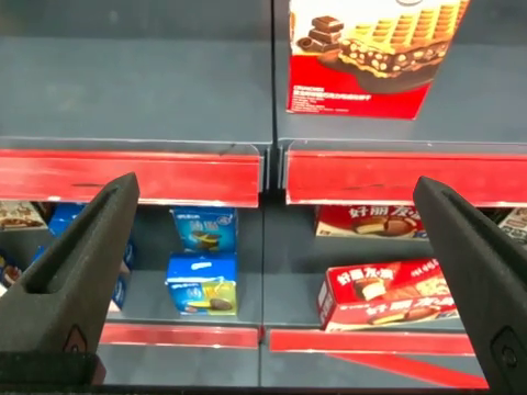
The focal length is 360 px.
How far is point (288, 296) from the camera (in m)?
0.599
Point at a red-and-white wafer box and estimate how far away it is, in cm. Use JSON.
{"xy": [370, 55], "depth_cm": 21.9}
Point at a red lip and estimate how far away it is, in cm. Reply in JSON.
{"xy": [79, 170], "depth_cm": 25.8}
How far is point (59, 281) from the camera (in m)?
0.081
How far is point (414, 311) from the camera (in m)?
0.522
